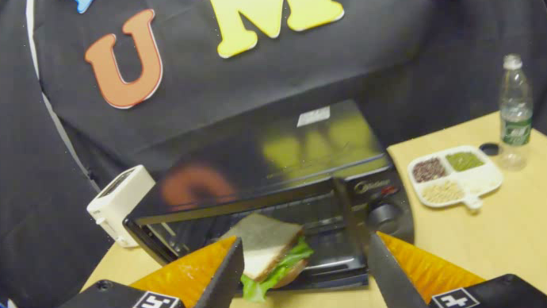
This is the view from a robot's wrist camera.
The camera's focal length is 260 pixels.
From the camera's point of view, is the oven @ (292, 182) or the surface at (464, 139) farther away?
surface at (464, 139)
